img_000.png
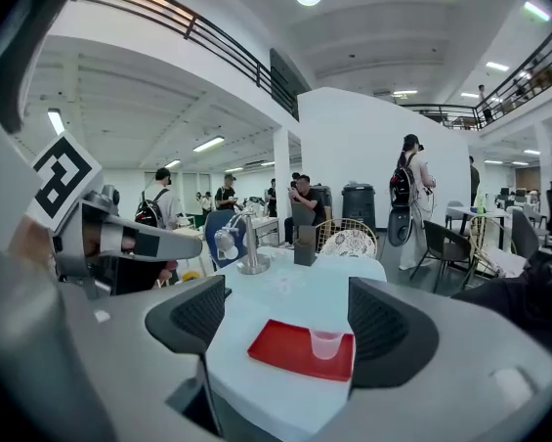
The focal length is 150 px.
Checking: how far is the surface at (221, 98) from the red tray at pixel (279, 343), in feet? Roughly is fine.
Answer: 8 feet
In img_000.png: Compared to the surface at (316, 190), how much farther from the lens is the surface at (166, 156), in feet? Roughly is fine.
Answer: 6 feet
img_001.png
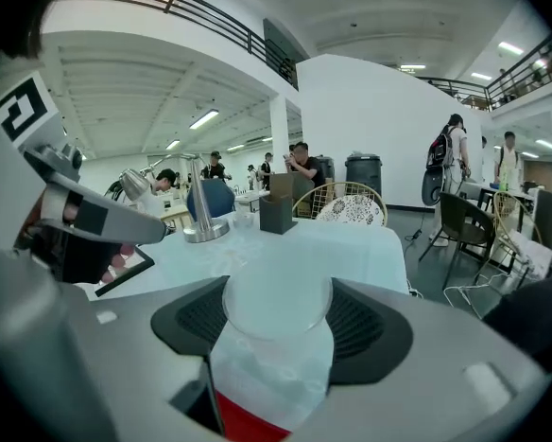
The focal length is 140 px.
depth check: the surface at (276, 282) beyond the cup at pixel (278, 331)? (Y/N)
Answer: Y
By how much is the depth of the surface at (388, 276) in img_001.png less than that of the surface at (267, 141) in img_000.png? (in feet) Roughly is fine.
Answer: 12 feet
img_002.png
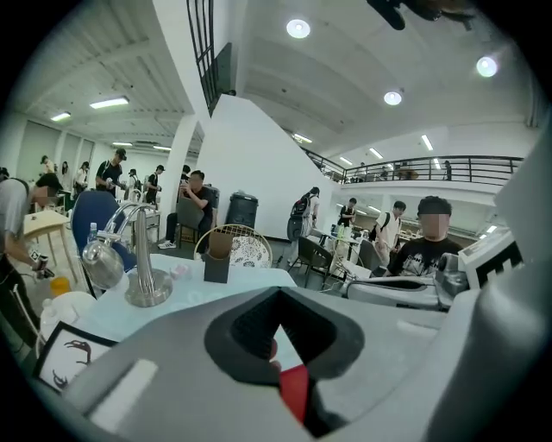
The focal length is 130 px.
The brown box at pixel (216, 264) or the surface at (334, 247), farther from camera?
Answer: The surface at (334, 247)
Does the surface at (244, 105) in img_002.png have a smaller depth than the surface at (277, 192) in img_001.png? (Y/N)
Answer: N
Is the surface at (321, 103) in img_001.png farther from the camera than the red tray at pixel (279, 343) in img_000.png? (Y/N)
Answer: Y
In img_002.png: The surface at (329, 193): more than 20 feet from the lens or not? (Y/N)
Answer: N
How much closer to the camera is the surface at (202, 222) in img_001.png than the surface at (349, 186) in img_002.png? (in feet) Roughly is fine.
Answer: 14 feet
